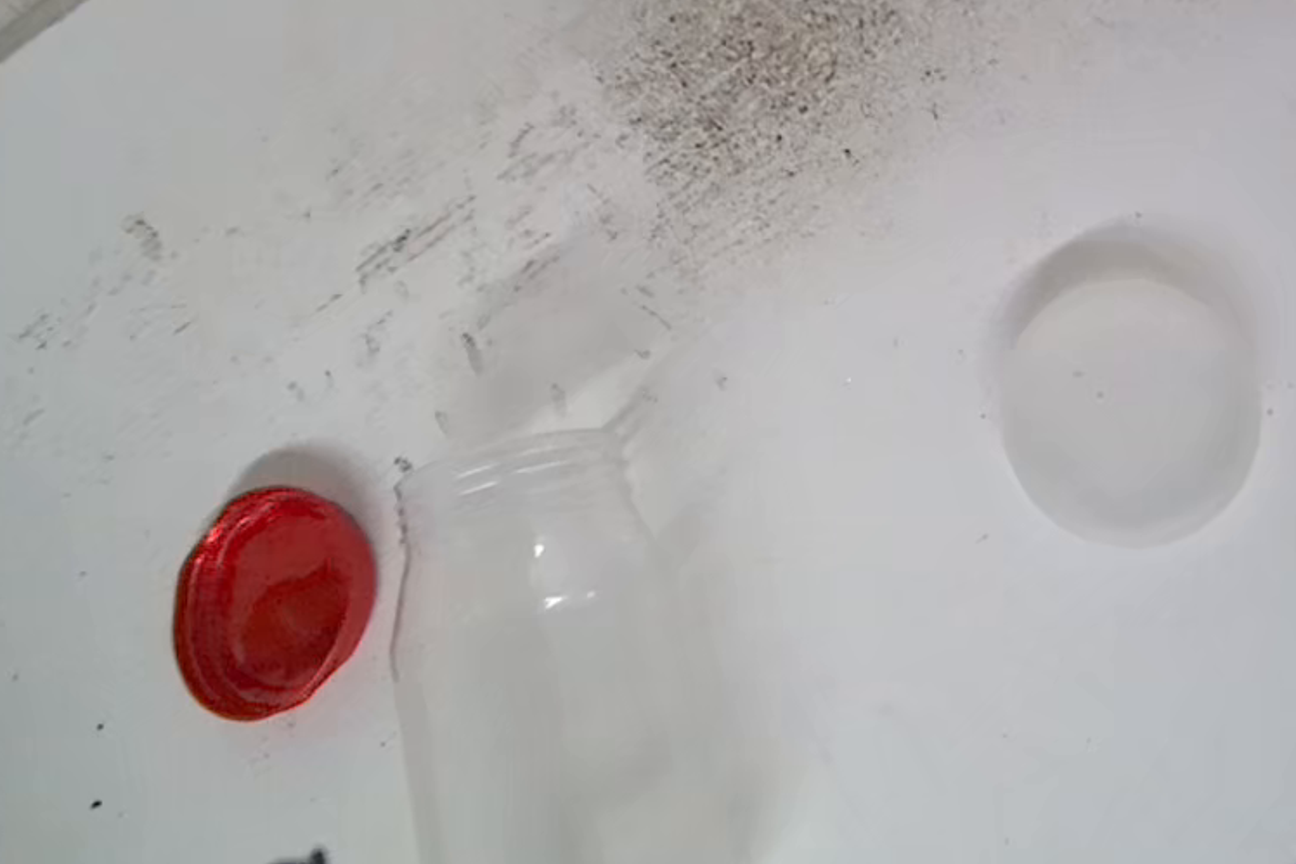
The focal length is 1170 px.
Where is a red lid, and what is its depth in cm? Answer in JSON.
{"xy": [279, 579], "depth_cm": 36.6}
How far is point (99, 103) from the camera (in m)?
0.425
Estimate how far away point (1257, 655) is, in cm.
29.9
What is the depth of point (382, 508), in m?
0.364
